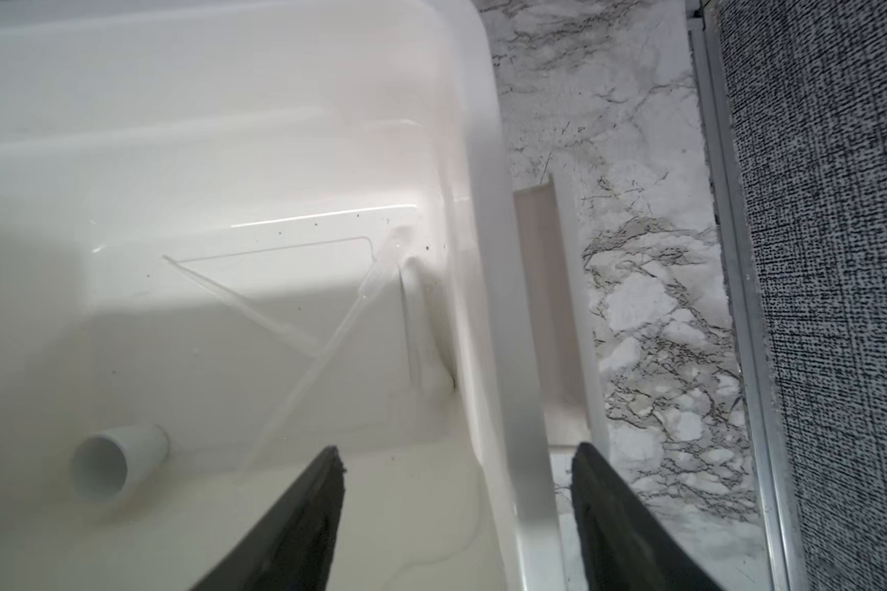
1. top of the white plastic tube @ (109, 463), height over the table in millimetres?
40 mm.
